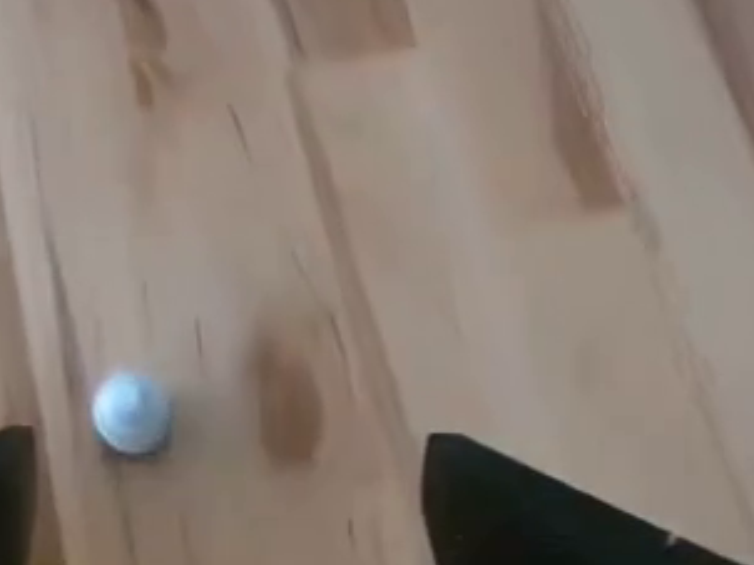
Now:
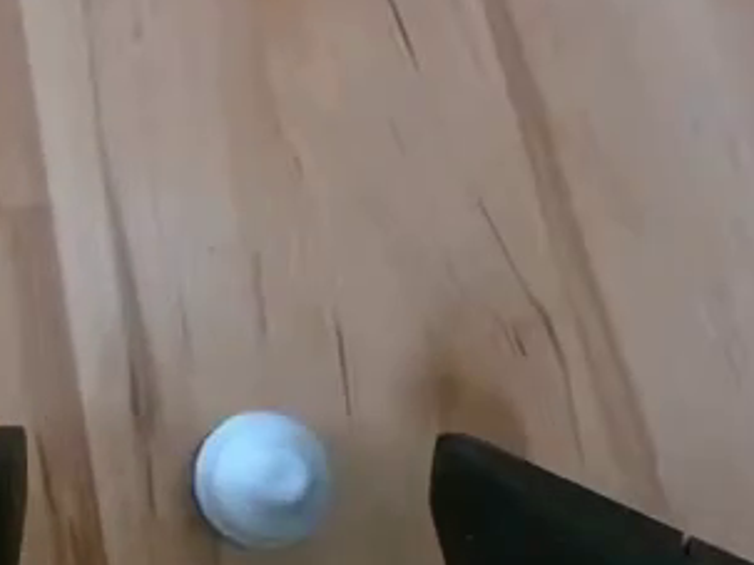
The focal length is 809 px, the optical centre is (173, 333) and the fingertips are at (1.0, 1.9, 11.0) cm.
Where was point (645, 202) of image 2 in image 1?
[399, 243]
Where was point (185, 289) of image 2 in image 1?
[98, 310]
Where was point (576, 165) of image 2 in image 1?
[353, 220]
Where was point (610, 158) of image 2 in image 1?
[376, 215]
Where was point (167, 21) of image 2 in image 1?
[85, 133]
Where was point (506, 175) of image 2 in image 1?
[306, 226]
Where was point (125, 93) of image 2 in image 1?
[59, 181]
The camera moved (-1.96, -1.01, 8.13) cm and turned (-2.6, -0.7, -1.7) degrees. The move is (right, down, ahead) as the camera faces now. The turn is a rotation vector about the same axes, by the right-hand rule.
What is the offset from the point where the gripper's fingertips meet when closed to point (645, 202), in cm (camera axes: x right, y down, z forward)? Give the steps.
Match in image 1: (399, 243)
Lens distortion: small
Without the rotation = (399, 243) rotated by (2.6, 0.7, 1.7) degrees = (414, 212)
Disparity in x = 414 - 645 = -231 px
Pixels from centre = 414 - 173 = 241 px
Depth = (focal length * move right - pixels from centre * move ahead) / disparity = (809 * (-1.96) - 241 * 8.13) / (-231) = (-1585.64 - 1959.33) / (-231) = -3544.97 / (-231) = 15.3 cm
Right of the camera = (x - centre x) * depth / focal length = (645 - 173) * 15.3 / 809 = 8.9 cm
Down from the camera = (y - centre y) * depth / focal length = (202 - 333) * 15.3 / 809 = -2.5 cm
Offset = (right, down, depth) - fingertips = (8.9, -2.5, 15.3) - (1.0, 1.9, 11.0) = (7.9, -4.4, 4.3) cm
Between the fingers? no
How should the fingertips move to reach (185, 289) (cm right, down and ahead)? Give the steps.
Match in image 1: (98, 310)
Lens distortion: small
Without the rotation = (98, 310) rotated by (2.6, 0.7, 1.7) degrees = (109, 271)
Disparity in x = 109 - 185 = -76 px
Pixels from centre = 109 - 173 = -64 px
Depth = (focal length * move right - pixels from centre * move ahead) / disparity = (809 * (-1.96) - (-64) * 8.13) / (-76) = (-1585.64 - (-520.32)) / (-76) = -1065.32 / (-76) = 14.0 cm
Right of the camera = (x - centre x) * depth / focal length = (185 - 173) * 14.0 / 809 = 0.2 cm
Down from the camera = (y - centre y) * depth / focal length = (289 - 333) * 14.0 / 809 = -0.8 cm
Offset = (right, down, depth) - fingertips = (0.2, -0.8, 14.0) - (1.0, 1.9, 11.0) = (-0.8, -2.7, 3.0) cm
Between the fingers? no
